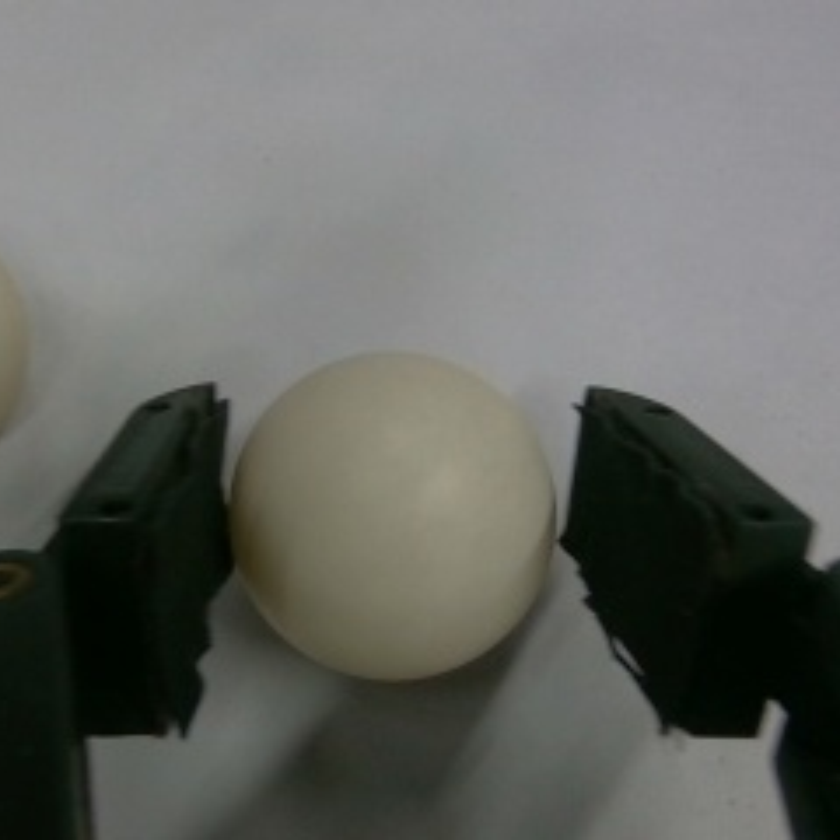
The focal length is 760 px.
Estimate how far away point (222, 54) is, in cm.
15.0
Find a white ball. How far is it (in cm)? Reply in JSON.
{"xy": [393, 512], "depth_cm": 7.6}
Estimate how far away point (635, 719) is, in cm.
10.7
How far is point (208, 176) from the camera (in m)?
0.139
